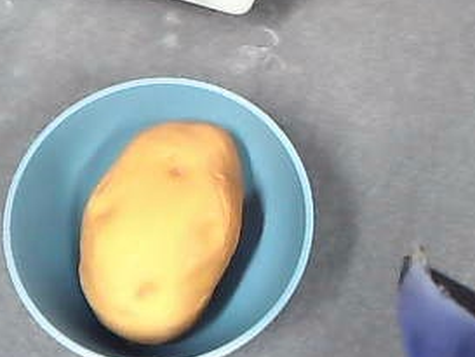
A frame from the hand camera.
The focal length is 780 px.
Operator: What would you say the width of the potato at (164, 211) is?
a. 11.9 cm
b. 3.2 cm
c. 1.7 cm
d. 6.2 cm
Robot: d
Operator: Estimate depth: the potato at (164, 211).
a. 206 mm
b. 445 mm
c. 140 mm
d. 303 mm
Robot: d
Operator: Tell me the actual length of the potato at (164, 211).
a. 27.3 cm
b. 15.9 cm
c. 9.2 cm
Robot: c
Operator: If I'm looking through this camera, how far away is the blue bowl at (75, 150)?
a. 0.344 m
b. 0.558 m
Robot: a
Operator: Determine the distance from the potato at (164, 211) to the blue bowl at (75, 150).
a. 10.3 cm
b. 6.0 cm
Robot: b
